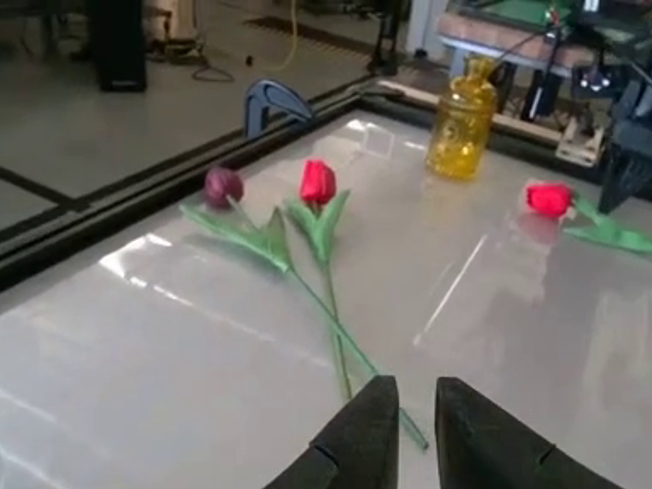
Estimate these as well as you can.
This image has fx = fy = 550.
[request] Would pushing the leaf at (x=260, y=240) toward the gripper mean moving it rightward in the camera's view?
[reply] yes
[request] Hand placement for shoving the leaf away from the gripper: left or right side of it, from the camera's view?
[reply] right
